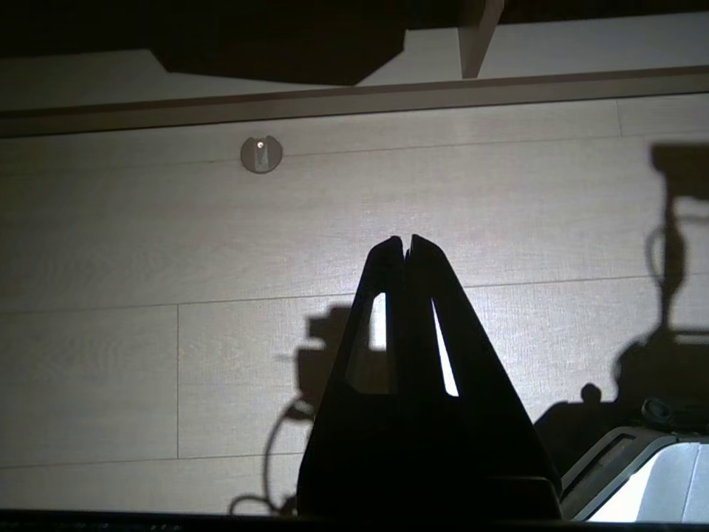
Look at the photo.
(1) Which sits in front relative to the camera, the surface at [611, 468] or the surface at [543, 275]?
Solution: surface at [611, 468]
(2) how far away is the surface at [637, 25] from the camera in this shot
(Unit: m) A rough figure will do. Number only.
Solution: 0.60
(3) Could you tell me how far apart the surface at [110, 446] and the surface at [331, 91] really are, in m? A rough figure will do. Number only.
Solution: 0.54
